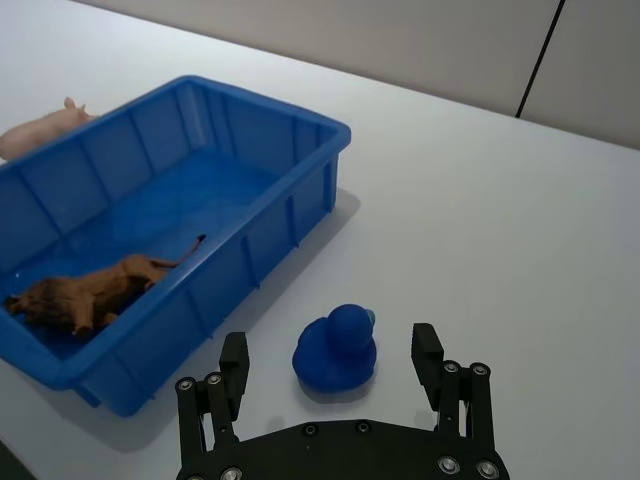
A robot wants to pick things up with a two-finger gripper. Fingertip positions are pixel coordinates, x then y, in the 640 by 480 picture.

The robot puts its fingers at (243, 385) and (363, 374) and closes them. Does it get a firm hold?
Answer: No

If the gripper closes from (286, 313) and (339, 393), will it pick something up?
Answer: No

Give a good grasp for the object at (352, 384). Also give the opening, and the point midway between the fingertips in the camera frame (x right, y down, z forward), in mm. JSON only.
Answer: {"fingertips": [[274, 367], [392, 344]], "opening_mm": 71, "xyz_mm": [10, 67, 230]}

